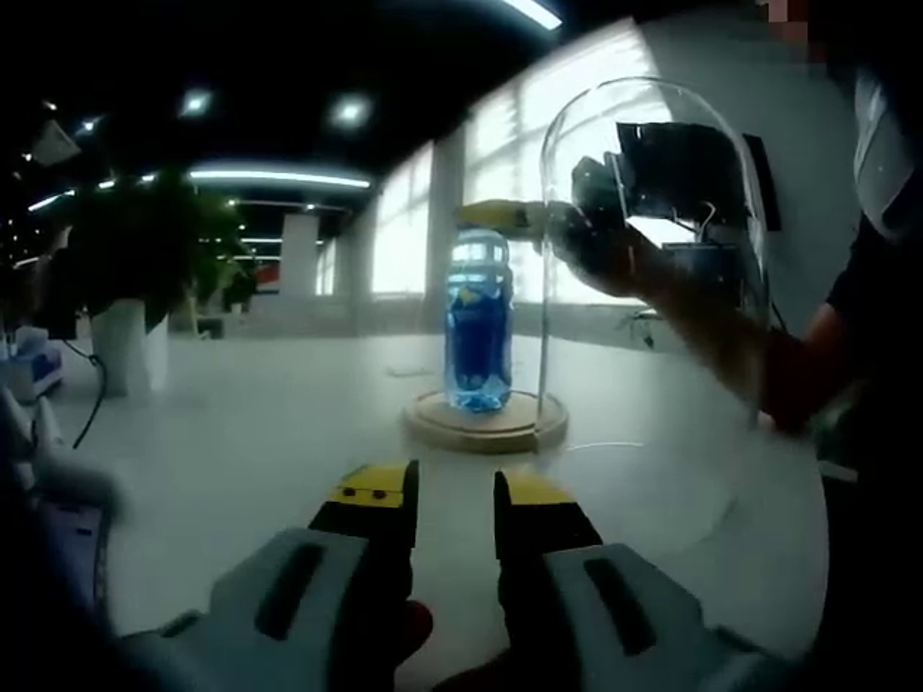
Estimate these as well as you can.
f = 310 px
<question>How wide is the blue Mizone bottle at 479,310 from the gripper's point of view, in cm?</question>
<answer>6.5 centimetres</answer>
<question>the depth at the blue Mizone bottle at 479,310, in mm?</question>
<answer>291 millimetres</answer>
